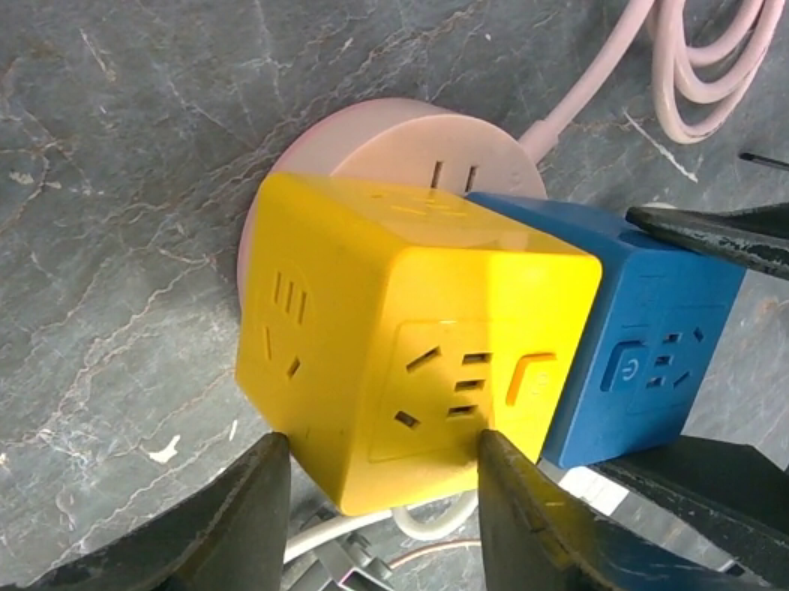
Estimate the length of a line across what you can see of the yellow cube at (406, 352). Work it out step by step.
Actual span ≈ 7.7 cm
Opposite edges: (242, 333), (568, 372)
Apparent span = sqrt((568 - 242)^2 + (372 - 333)^2) = 328 px
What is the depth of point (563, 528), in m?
0.09
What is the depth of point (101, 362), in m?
0.18
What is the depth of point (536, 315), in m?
0.14
